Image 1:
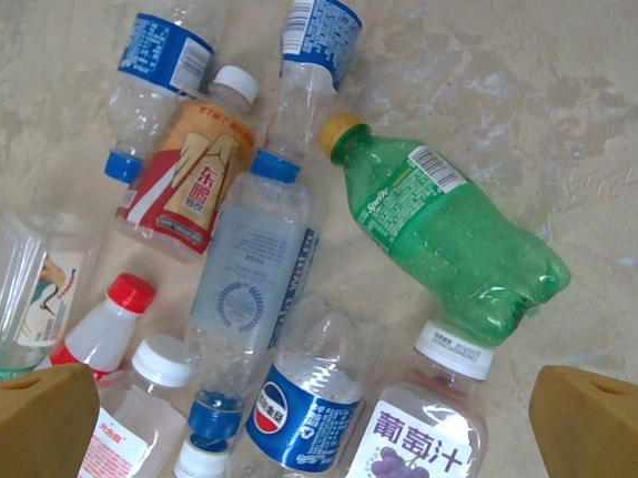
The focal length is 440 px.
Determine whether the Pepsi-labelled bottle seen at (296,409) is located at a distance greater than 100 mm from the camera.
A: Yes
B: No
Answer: A
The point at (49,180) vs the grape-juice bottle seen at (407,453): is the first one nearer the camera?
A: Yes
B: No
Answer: B
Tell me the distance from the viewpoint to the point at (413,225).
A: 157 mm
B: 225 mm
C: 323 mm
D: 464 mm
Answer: B
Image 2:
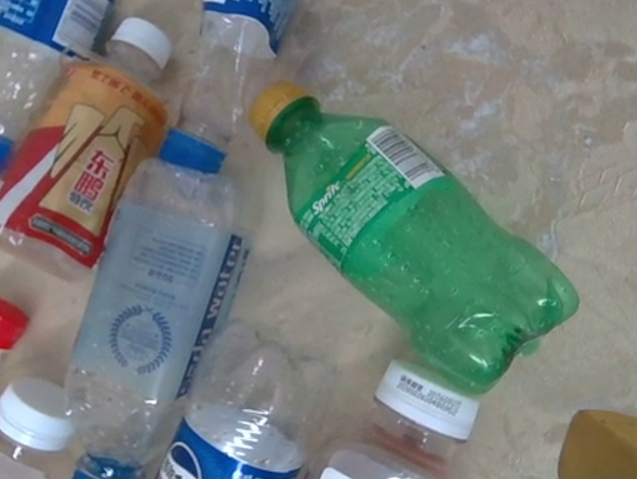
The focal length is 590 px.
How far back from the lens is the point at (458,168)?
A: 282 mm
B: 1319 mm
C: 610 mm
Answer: A
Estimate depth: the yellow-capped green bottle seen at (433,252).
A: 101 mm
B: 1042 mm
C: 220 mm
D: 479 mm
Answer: C
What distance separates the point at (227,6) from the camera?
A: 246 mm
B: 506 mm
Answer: A
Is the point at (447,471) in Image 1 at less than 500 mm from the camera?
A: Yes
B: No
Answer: A
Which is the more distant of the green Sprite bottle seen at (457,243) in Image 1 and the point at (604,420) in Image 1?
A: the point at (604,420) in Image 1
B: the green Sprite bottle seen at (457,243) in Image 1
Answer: B
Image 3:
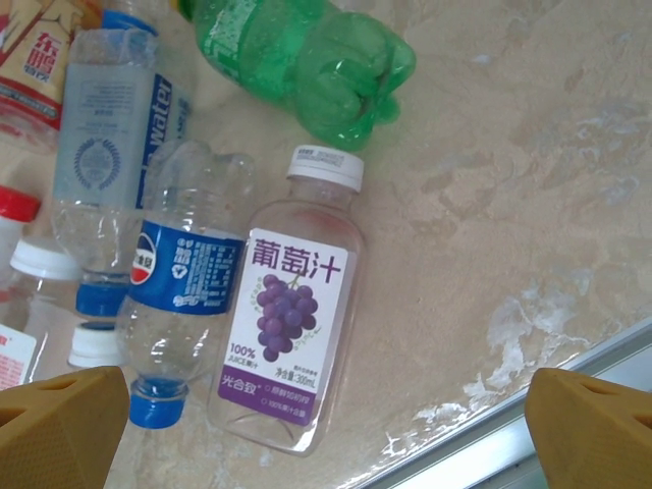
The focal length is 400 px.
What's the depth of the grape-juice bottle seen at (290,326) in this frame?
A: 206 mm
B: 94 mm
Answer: A
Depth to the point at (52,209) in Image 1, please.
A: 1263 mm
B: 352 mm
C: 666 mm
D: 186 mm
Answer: B
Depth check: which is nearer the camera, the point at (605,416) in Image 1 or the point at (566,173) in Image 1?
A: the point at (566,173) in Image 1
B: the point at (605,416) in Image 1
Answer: B
